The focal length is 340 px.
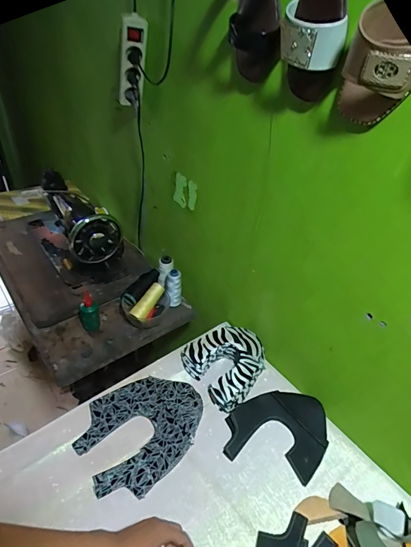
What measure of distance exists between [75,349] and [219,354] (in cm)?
34.3

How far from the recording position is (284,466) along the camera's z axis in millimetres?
643

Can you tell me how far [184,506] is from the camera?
1.903ft

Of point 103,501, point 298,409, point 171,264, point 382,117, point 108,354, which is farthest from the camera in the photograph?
point 171,264

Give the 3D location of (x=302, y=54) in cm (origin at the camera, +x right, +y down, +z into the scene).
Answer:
(12.2, -27.7, 42.3)

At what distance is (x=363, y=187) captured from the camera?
49.8cm

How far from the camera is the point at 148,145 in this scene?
0.841 meters

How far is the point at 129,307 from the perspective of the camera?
33.82 inches

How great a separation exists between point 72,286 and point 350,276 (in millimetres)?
714

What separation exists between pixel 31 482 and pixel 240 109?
30.54 inches

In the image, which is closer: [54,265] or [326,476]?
[326,476]

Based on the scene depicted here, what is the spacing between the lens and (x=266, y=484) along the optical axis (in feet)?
2.025

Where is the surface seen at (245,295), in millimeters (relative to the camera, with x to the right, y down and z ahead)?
(98, 52, 809)

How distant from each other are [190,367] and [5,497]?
39.3cm

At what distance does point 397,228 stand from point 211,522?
1.834 ft

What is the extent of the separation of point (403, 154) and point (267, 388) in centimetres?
53.1

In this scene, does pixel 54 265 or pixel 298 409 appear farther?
pixel 54 265

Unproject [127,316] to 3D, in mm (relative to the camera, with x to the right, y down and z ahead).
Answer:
(-197, 109, 850)

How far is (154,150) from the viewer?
0.839 m

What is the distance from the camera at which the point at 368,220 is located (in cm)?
51.3

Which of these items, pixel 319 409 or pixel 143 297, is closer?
pixel 319 409

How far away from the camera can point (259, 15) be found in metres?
0.482

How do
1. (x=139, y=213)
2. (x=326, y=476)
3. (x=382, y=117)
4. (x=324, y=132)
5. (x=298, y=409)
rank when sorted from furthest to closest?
(x=139, y=213), (x=298, y=409), (x=326, y=476), (x=324, y=132), (x=382, y=117)
